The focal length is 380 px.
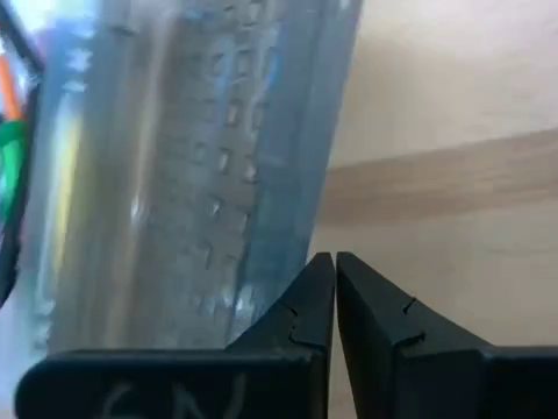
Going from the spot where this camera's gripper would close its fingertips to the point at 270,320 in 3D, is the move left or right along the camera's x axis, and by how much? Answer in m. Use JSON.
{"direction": "left", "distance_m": 0.020}

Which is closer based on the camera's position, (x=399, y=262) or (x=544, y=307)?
(x=544, y=307)

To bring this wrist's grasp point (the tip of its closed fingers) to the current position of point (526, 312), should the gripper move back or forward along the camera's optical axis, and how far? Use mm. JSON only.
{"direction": "back", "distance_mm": 18}

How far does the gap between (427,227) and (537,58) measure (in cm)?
5.1

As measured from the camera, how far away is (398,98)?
0.367ft

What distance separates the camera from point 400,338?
60mm

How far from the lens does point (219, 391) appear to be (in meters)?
0.034

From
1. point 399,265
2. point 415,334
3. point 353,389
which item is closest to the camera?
point 415,334

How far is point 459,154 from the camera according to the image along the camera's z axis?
101 mm

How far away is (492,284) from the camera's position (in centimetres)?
9.5

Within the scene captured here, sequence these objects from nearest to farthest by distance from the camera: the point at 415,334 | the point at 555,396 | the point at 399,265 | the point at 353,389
the point at 555,396
the point at 415,334
the point at 353,389
the point at 399,265

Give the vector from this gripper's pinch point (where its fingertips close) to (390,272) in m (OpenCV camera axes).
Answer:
(0.015, 0.001, 0.004)

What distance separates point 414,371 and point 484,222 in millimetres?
60

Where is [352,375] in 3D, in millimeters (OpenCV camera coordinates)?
(17, 38, 86)

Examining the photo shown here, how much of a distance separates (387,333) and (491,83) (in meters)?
0.075

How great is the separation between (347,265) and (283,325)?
0.108 ft

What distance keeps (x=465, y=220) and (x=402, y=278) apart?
0.025m

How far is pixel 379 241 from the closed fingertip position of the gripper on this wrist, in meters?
0.017

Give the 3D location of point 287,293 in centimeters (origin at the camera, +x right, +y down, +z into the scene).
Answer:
(0.2, 1.7, 7.8)

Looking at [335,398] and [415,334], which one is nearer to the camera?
[415,334]

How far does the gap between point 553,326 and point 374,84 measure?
0.083 metres

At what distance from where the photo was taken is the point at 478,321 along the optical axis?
0.097 m

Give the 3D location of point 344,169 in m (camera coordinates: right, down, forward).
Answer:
(0.022, -0.013, 0.122)

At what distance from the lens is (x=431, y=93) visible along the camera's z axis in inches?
4.17

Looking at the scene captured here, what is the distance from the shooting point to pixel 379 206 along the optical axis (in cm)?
11.5

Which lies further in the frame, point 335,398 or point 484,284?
point 335,398

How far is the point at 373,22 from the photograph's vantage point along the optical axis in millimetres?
118
